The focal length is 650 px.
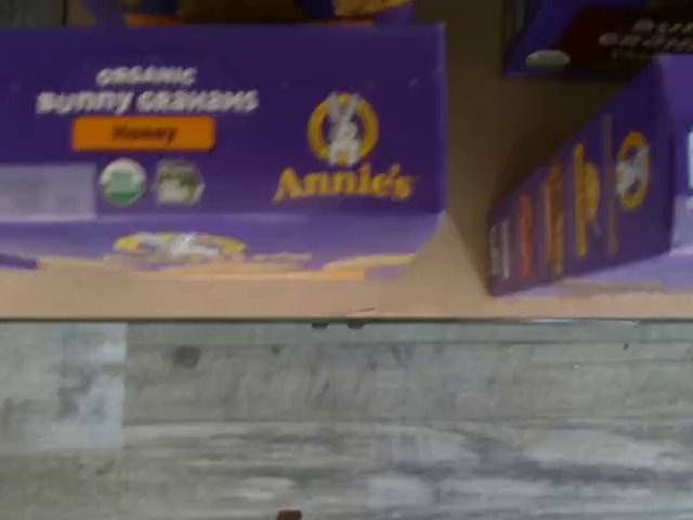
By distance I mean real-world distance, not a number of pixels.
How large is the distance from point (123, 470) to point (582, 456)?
28.3 centimetres

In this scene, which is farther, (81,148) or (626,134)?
(626,134)

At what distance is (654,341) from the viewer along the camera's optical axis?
41.3cm

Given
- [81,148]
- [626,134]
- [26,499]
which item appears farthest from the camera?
[26,499]

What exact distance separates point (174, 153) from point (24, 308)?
244 mm

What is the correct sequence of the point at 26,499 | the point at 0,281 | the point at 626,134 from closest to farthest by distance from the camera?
the point at 626,134, the point at 0,281, the point at 26,499

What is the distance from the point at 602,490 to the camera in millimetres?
404

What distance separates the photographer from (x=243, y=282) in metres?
0.347

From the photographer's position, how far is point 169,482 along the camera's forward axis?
0.405 meters

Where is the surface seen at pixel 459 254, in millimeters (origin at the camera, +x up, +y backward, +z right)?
(9, -348, 55)

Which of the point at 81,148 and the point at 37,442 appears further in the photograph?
the point at 37,442

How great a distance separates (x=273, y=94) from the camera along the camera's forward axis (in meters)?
0.149

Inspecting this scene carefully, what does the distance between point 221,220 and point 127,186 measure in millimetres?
22

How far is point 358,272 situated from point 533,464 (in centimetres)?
20.5

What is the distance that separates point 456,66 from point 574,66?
0.199ft

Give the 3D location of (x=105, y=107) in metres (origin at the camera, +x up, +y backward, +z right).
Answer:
(0.037, -0.149, -0.057)

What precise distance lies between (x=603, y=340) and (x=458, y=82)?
0.611 ft

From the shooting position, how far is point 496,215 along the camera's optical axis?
327 millimetres

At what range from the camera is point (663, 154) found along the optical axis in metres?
0.151

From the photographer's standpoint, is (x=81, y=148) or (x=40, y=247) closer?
(x=81, y=148)

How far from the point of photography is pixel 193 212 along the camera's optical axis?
149 mm

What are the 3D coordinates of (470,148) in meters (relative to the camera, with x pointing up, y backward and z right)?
(0.066, -0.351, 0.062)

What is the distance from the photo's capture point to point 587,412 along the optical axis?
40.9 centimetres
